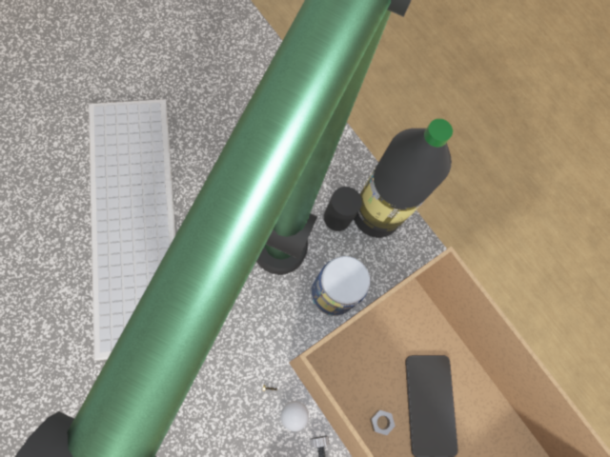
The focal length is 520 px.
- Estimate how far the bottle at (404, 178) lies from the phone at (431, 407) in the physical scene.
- 0.38 meters
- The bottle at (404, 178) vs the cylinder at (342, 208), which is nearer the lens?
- the bottle
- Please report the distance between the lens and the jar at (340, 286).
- 0.74 meters
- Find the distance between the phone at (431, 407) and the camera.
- 0.81 meters
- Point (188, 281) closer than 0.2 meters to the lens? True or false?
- false
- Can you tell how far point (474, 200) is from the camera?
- 1.90 meters
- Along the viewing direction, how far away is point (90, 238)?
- 0.84 meters
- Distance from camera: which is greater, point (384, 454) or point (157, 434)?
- point (384, 454)
